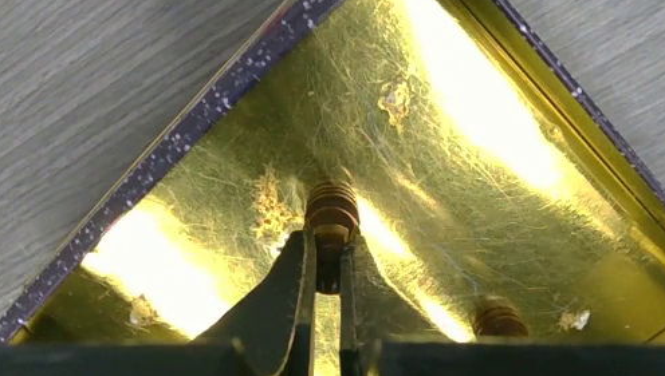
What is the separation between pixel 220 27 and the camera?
18.1cm

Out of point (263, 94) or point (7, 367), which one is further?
point (263, 94)

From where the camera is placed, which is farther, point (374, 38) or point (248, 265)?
point (248, 265)

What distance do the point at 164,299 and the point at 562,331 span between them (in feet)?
0.45

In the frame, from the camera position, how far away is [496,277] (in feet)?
0.63

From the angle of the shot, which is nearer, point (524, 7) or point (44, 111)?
point (524, 7)

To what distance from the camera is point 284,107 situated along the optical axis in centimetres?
16.7

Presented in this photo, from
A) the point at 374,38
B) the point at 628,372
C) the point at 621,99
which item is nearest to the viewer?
the point at 628,372

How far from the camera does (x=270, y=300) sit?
0.313ft

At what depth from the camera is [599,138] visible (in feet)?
0.55

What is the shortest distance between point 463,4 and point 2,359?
14.5 cm

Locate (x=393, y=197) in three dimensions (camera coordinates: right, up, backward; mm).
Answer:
(19, -3, -178)

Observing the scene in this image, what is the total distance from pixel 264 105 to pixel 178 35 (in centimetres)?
4.2

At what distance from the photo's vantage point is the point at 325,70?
162 millimetres

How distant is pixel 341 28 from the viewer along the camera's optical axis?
157mm

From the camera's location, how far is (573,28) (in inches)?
6.87

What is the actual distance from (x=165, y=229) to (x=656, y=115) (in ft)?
0.53

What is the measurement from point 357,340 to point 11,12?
169 mm

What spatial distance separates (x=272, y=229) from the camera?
18.5cm

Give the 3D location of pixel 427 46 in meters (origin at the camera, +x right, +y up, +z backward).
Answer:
(0.026, 0.039, -0.158)

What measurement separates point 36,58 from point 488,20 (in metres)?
0.14

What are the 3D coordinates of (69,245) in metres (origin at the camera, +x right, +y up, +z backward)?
(-0.084, -0.018, -0.185)

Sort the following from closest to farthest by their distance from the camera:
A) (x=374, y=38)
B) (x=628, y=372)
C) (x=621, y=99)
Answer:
(x=628, y=372)
(x=374, y=38)
(x=621, y=99)
